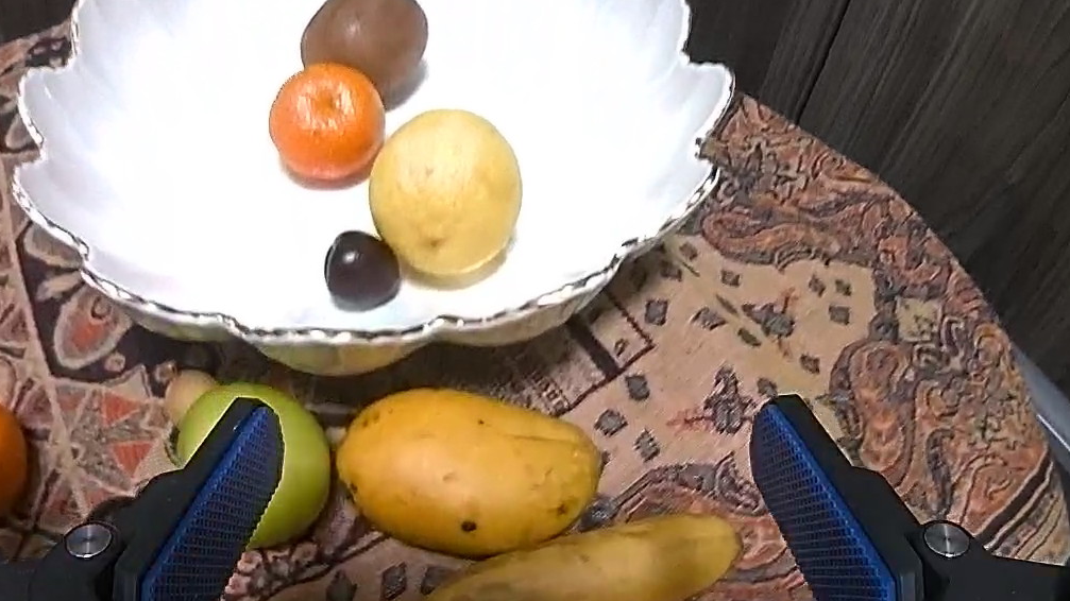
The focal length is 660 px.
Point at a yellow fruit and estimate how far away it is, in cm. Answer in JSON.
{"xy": [444, 190], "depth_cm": 20.5}
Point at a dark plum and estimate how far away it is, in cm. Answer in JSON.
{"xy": [359, 270], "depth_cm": 21.4}
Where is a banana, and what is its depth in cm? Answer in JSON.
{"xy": [576, 585], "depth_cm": 14.7}
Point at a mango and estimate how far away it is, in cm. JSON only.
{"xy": [468, 467], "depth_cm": 16.6}
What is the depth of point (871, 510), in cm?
7.4
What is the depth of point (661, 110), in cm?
26.1
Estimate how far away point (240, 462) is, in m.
0.093
